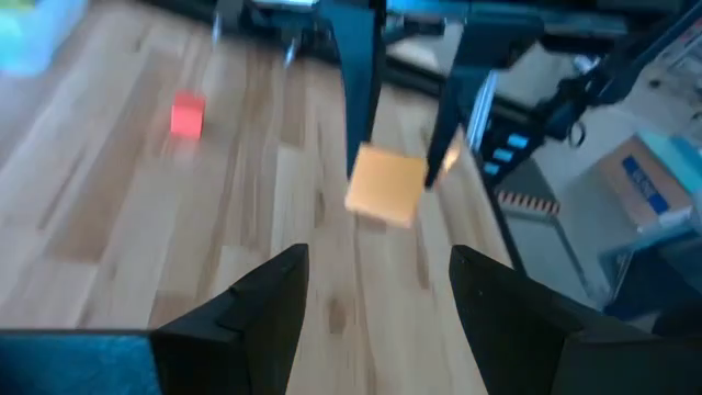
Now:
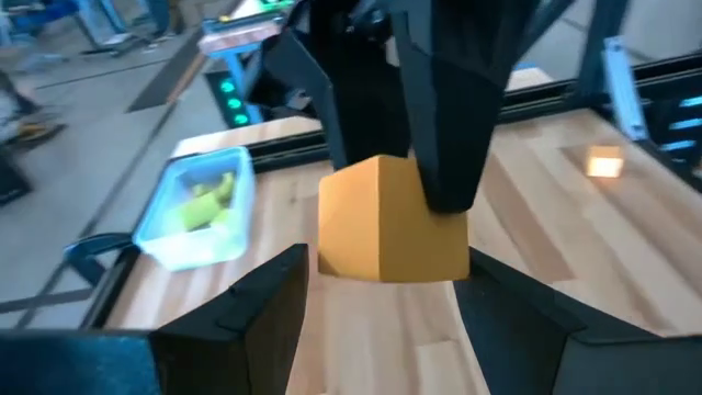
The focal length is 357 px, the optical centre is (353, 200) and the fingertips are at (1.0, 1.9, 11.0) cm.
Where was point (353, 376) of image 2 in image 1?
[140, 257]
